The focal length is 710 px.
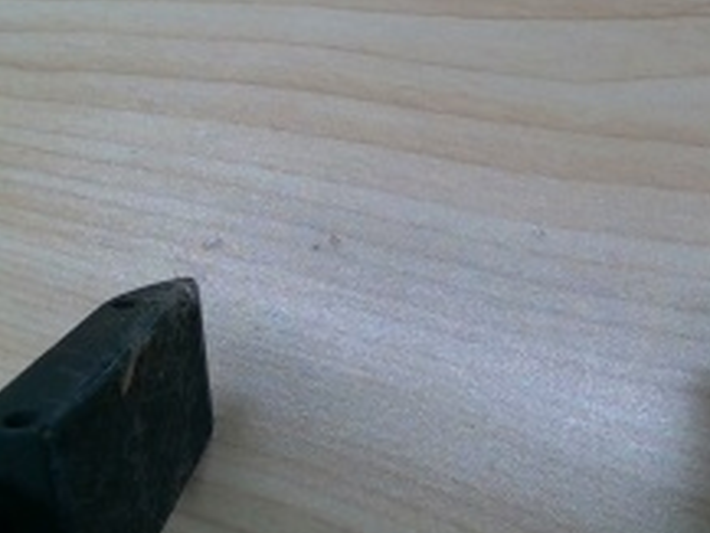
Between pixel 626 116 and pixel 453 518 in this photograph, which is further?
pixel 626 116

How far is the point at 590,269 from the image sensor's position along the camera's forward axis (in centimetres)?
12.2

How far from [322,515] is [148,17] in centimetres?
11.4

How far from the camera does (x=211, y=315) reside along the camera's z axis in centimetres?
12.7

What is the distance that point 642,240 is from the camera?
124 mm

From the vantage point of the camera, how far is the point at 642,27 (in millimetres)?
149

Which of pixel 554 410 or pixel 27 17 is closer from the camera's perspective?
pixel 554 410

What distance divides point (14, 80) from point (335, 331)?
0.09 m

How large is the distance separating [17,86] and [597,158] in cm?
11.9

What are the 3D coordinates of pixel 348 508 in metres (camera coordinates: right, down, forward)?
(-0.001, 0.037, 0.107)

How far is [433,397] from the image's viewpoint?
11.4 centimetres

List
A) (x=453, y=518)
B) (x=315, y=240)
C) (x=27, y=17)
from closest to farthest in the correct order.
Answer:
(x=453, y=518) < (x=315, y=240) < (x=27, y=17)

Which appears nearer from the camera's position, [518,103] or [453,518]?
[453,518]

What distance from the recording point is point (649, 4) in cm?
15.1

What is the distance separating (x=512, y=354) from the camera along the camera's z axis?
11.6 cm

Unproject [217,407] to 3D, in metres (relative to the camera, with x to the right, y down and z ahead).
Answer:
(-0.022, 0.023, 0.119)

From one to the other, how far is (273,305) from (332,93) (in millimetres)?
48

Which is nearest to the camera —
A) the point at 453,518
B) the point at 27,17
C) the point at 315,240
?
the point at 453,518

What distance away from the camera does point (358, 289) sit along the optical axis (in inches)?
4.94

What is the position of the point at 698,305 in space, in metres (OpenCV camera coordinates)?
(0.059, 0.007, 0.117)

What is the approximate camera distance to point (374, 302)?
12.4 cm

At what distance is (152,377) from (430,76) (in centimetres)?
9.2

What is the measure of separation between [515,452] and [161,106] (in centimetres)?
9.8
